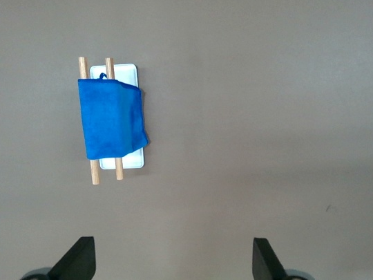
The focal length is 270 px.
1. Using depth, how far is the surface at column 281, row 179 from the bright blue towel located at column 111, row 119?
approx. 41.5 centimeters
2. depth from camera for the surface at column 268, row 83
approx. 61.7 centimeters
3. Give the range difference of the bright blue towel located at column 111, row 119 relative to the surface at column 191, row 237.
approx. -14.4 centimeters
